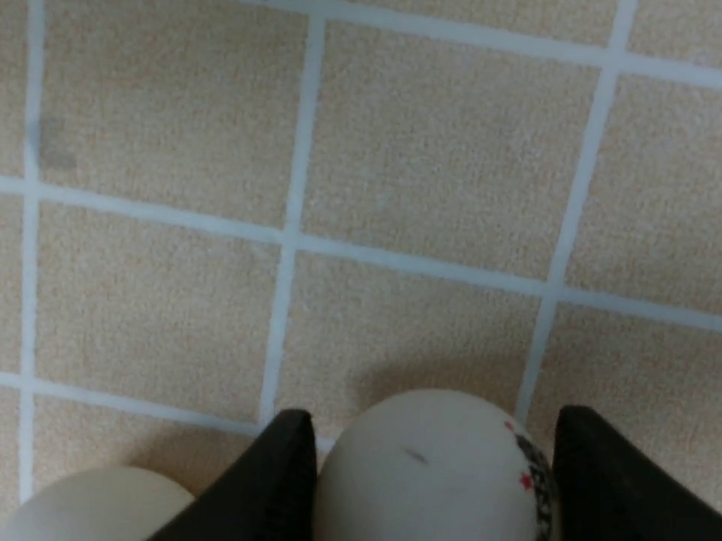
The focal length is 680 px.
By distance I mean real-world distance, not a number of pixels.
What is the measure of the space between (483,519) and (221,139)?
7.6cm

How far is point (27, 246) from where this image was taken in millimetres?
132

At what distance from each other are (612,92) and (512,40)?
1.8cm

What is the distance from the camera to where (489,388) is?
0.410 ft

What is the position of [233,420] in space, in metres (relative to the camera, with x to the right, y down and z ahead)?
(-0.025, 0.029, 0.135)

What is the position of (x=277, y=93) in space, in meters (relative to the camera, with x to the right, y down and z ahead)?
(-0.014, -0.030, 0.117)

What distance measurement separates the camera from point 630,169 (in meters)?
0.111

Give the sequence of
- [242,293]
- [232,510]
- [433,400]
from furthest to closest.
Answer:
[242,293], [433,400], [232,510]

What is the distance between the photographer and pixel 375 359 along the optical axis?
0.127 m

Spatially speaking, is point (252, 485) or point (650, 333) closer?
point (252, 485)

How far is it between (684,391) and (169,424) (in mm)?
98

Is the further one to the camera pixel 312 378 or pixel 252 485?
pixel 312 378

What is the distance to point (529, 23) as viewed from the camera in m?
0.108

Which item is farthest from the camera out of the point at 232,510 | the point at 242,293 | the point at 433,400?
the point at 242,293

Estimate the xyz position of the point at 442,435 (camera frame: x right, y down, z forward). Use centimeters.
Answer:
(1.2, 2.5, 10.1)

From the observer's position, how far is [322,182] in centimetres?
12.0

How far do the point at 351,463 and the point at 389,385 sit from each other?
2.7 cm

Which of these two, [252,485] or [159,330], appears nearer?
[252,485]

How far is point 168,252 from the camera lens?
128mm

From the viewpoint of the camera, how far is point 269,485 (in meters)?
0.091

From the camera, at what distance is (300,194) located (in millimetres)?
121

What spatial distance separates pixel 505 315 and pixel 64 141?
8.4 centimetres
